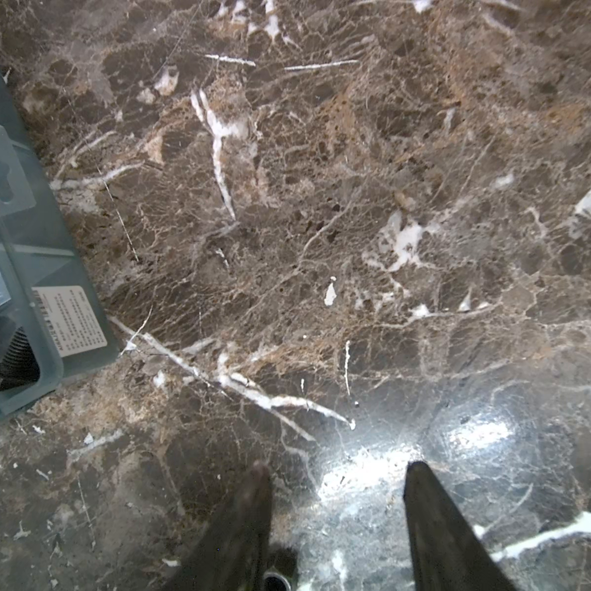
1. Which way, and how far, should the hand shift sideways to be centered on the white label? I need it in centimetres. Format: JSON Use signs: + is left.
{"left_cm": 13.6}
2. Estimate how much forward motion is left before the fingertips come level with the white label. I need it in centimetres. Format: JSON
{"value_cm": 8.1}
